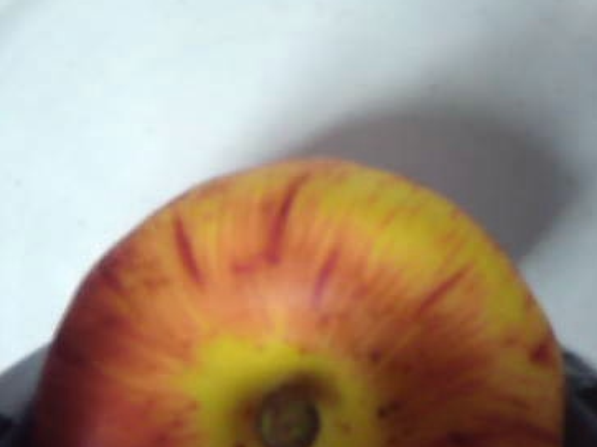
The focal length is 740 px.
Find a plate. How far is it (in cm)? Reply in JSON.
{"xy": [103, 0], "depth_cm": 14.2}
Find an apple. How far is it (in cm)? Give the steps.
Position in the image: (309, 345)
Endpoints: (45, 372), (561, 372)
Size in the image = 561 − 45 = 516 px
Real size ≈ 6.1 cm
Depth = focal length × real size ÷ size in the image = 740 × 6.1 ÷ 516 = 8.7 cm
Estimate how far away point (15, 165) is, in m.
0.147
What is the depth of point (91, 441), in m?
0.083
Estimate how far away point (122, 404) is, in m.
0.083
